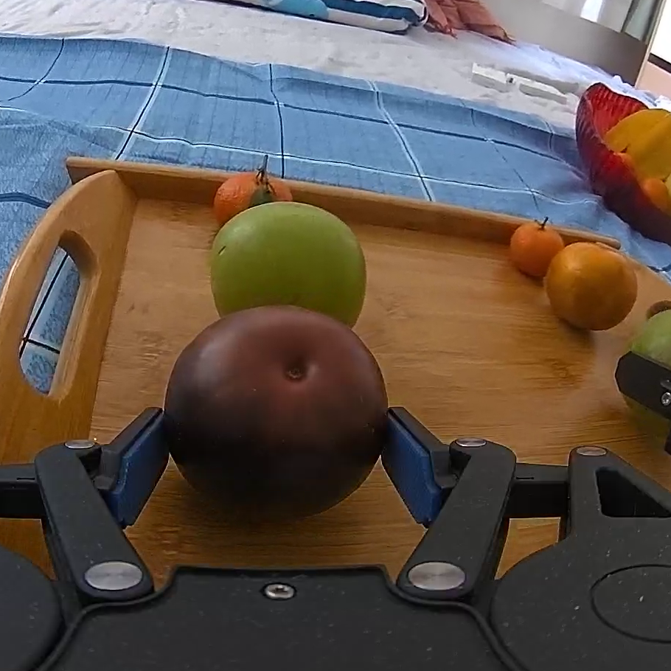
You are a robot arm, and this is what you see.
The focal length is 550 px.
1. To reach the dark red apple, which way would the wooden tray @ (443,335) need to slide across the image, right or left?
left
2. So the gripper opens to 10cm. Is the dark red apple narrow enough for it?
yes
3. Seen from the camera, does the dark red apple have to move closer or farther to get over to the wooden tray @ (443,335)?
farther
